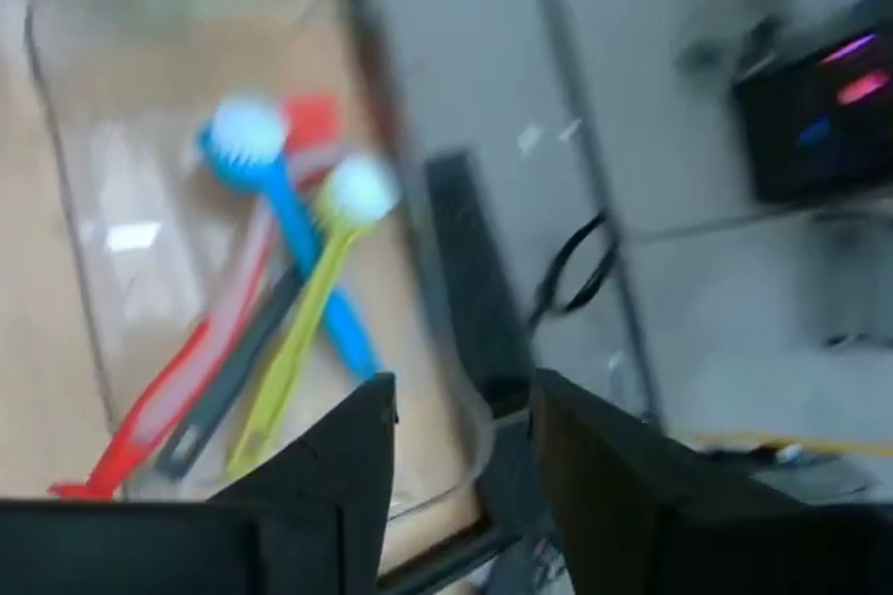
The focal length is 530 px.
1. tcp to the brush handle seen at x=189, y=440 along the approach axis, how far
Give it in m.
0.163 m
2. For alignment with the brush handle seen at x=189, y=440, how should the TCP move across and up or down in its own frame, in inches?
5.4 in left; 5.1 in down
